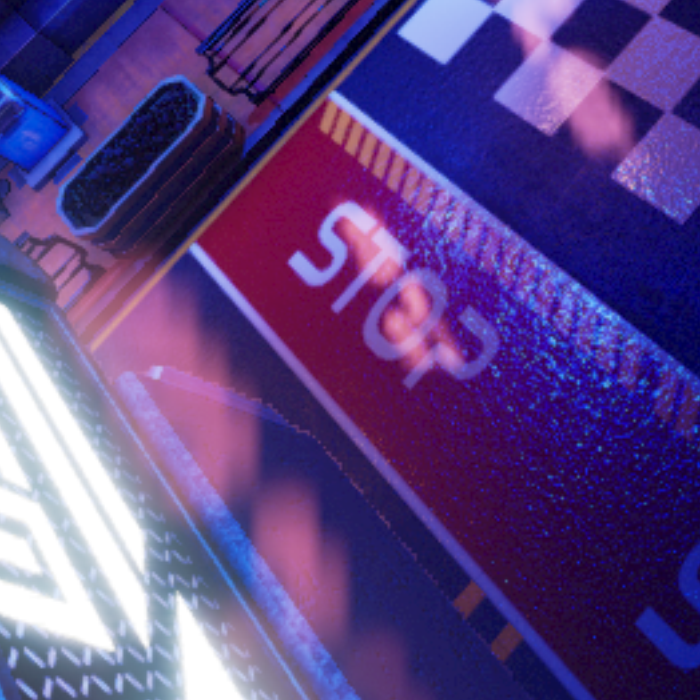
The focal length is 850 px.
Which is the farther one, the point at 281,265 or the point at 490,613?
the point at 281,265

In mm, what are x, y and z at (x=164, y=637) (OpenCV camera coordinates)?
(-246, 383, 1347)

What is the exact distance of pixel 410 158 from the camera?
9.76 m

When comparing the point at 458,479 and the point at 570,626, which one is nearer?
the point at 570,626

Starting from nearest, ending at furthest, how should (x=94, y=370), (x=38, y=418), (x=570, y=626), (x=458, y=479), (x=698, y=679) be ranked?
1. (x=38, y=418)
2. (x=94, y=370)
3. (x=698, y=679)
4. (x=570, y=626)
5. (x=458, y=479)

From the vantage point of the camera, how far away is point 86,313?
11.2 metres

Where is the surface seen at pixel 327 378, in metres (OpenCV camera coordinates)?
(-0.19, 0.22, 9.51)

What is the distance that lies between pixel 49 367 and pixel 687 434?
6.79 meters

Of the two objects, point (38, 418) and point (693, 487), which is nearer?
point (38, 418)

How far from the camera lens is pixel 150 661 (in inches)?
50.5

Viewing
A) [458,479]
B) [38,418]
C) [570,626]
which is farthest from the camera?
[458,479]

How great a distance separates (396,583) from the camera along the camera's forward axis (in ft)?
6.66

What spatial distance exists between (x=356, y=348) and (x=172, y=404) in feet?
24.7

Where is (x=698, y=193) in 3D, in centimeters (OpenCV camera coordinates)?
(346, -154, 796)

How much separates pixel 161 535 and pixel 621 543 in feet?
22.0

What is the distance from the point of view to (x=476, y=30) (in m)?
9.81

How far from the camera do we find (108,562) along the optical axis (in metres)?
1.40

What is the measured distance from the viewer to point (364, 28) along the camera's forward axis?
10.5m

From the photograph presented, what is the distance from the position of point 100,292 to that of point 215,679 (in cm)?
1038

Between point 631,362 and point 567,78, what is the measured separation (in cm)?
334

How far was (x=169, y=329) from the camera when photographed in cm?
1078

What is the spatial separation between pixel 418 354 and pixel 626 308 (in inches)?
87.1

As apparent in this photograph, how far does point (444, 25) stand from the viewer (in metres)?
10.1
